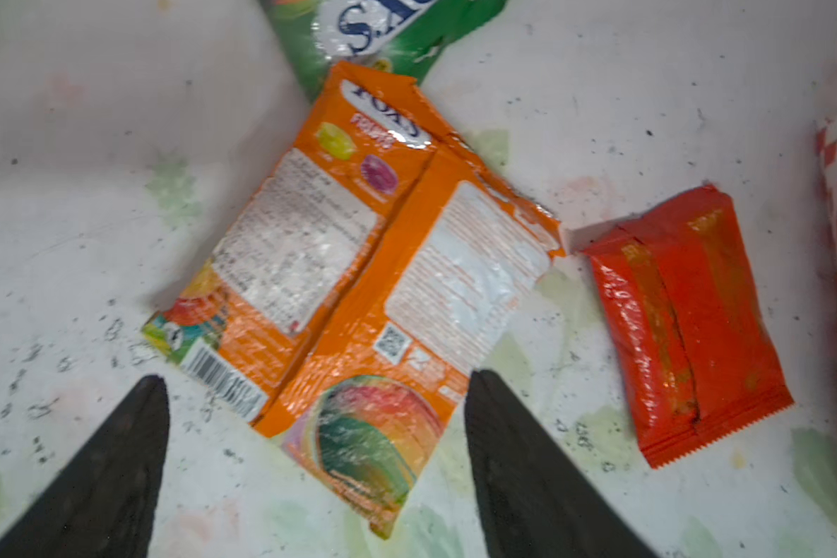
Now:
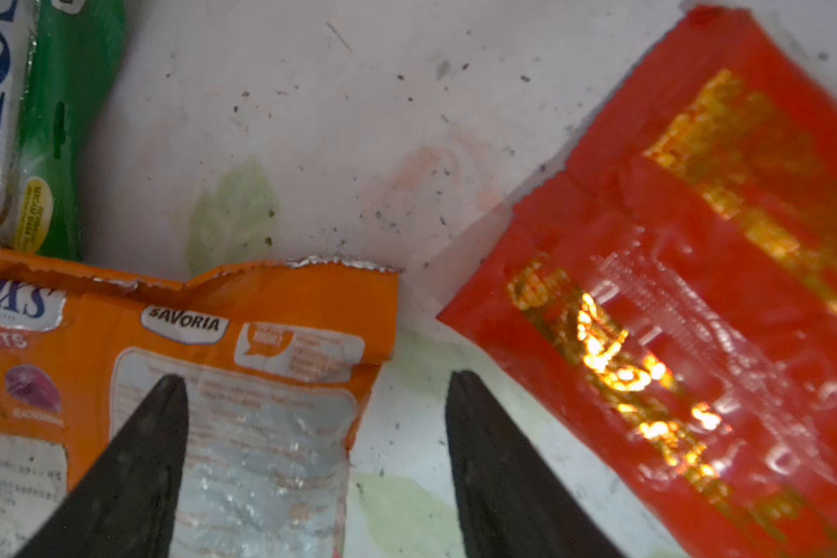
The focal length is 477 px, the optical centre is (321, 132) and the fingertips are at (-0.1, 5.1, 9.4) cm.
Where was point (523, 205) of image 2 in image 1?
[623, 224]
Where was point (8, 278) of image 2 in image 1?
[393, 106]
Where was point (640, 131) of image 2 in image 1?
[686, 215]
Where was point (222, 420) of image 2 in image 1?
[503, 240]
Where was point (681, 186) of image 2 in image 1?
[698, 240]
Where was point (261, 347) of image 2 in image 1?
[525, 217]
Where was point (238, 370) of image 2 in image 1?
[517, 221]
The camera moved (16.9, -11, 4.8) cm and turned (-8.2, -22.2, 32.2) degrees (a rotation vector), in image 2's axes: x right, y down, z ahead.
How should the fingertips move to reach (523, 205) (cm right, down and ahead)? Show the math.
In image 1: (623, 224)
Lens distortion: small
Corrected for the turn = (623, 224) rotated by (8.2, 22.2, -32.2) degrees = (969, -141)
Parallax in x = 969 − 523 = 446 px
Pixels from centre = 969 − 321 = 648 px
Depth = (focal length × move right − pixels from centre × move ahead) ÷ parallax = (477 × 16.9 − 648 × 4.8) ÷ 446 = (8061.3 − 3110.4) ÷ 446 = 4950.9 ÷ 446 = 11.1 cm
Right of the camera = (x − centre x) × depth ÷ focal length = (523 − 321) × 11.1 ÷ 477 = 4.7 cm
Down from the camera = (y − centre y) × depth ÷ focal length = (205 − 132) × 11.1 ÷ 477 = 1.7 cm
Offset = (right, down, depth) − fingertips = (4.7, 1.7, 11.1) − (-0.1, 5.1, 9.4) = (4.8, -3.4, 1.7) cm
Between the fingers? no
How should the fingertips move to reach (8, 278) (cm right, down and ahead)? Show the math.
In image 1: (393, 106)
Lens distortion: small
Corrected for the turn = (393, 106) rotated by (8.2, 22.2, -32.2) degrees = (547, -66)
Parallax in x = 547 − 8 = 539 px
Pixels from centre = 547 − 321 = 226 px
Depth = (focal length × move right − pixels from centre × move ahead) ÷ parallax = (477 × 16.9 − 226 × 4.8) ÷ 539 = (8061.3 − 1084.8) ÷ 539 = 6976.5 ÷ 539 = 12.9 cm
Right of the camera ≈ -8.5 cm
Down from the camera ≈ 3.7 cm
Offset = (right, down, depth) − fingertips = (-8.5, 3.7, 12.9) − (-0.1, 5.1, 9.4) = (-8.4, -1.4, 3.5) cm
Between the fingers? no
